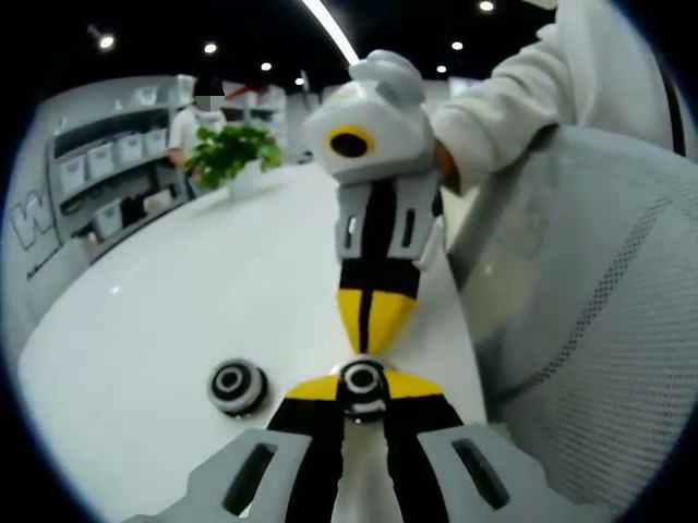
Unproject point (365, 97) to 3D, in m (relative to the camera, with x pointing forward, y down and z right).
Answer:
(0.099, -0.091, 0.005)

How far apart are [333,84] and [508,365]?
18.149 ft

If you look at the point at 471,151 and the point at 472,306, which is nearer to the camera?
the point at 471,151

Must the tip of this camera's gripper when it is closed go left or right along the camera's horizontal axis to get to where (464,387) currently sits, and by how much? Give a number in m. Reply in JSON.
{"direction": "right", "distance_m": 0.067}

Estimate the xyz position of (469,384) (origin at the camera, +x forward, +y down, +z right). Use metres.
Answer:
(0.128, 0.078, 0.075)

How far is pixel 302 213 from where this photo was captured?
0.476m

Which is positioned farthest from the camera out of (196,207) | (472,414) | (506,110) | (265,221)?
(196,207)

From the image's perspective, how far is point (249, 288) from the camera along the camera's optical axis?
24.8cm

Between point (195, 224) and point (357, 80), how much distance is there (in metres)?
0.634

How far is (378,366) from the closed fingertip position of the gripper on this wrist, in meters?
0.013

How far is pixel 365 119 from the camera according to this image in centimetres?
10.7

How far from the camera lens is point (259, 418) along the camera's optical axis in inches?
4.60

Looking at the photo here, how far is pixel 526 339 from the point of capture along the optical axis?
5.60 inches

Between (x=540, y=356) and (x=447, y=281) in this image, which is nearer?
(x=540, y=356)

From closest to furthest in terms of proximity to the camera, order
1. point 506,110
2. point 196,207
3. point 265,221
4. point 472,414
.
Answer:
point 472,414, point 506,110, point 265,221, point 196,207

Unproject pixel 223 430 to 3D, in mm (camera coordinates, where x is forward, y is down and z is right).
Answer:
(105, 107, -88)

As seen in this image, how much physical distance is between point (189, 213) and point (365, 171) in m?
0.916

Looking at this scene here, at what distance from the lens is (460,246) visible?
0.268 metres

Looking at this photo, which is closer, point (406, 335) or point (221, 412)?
point (221, 412)

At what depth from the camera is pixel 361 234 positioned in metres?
0.161

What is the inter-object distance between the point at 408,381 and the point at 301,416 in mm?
50

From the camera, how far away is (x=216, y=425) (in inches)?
4.24

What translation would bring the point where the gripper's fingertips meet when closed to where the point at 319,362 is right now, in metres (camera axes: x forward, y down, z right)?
(0.043, 0.011, -0.031)

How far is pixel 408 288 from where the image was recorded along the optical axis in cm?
13.7

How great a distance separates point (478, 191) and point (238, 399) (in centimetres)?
31.1

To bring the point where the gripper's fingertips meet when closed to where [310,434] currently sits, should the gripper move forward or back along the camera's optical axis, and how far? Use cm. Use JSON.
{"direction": "back", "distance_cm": 5.3}

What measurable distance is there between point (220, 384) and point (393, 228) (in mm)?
165
